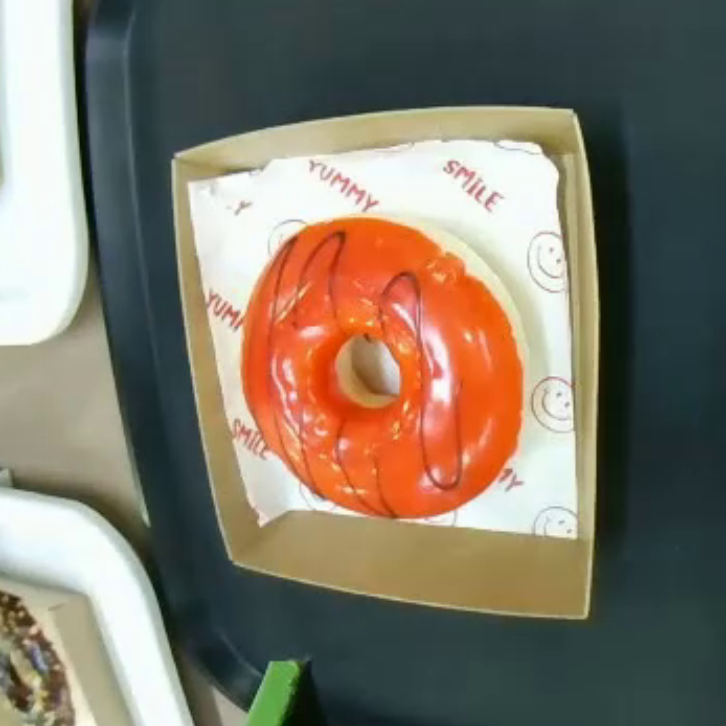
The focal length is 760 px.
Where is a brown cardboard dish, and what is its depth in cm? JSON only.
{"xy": [450, 568], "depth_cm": 24.6}
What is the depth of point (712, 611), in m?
0.24
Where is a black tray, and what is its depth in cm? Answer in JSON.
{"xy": [697, 44], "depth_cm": 18.6}
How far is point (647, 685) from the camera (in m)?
0.26
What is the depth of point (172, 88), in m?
0.25
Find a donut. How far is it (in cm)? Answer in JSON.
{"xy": [413, 452], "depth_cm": 21.7}
